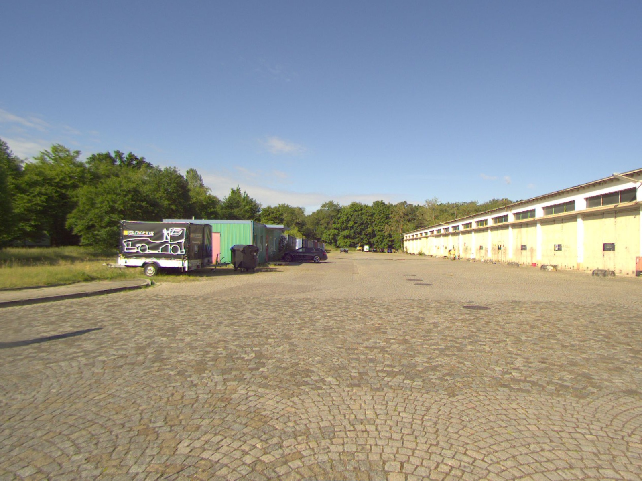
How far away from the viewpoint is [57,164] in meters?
66.9

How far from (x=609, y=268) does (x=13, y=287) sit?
82.5 ft

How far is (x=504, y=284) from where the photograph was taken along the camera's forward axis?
14862 millimetres

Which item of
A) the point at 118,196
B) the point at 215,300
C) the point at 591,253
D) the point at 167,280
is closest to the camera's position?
the point at 215,300

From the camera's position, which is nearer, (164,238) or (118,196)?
(164,238)

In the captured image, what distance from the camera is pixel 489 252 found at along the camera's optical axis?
144ft

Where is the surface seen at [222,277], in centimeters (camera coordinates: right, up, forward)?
(-380, -137, 1554)

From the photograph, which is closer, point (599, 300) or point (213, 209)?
point (599, 300)

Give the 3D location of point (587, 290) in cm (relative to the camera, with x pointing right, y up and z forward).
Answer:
(915, -165, 1314)

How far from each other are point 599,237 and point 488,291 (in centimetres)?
1732

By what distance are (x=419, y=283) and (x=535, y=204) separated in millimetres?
23701

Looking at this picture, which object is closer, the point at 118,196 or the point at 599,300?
the point at 599,300

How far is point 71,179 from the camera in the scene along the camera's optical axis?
68.6 metres

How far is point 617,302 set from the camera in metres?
10.5

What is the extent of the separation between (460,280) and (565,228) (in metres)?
17.3

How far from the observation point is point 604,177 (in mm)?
23601

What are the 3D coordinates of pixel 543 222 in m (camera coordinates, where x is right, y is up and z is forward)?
(18.29, 1.40, 31.58)

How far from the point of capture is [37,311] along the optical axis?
8.25m

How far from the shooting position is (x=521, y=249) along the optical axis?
35690mm

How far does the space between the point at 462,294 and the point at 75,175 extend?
7338 cm

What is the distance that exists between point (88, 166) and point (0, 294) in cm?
7055

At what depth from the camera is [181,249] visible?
17.6m

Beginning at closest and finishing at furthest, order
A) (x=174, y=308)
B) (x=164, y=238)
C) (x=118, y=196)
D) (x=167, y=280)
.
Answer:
1. (x=174, y=308)
2. (x=167, y=280)
3. (x=164, y=238)
4. (x=118, y=196)
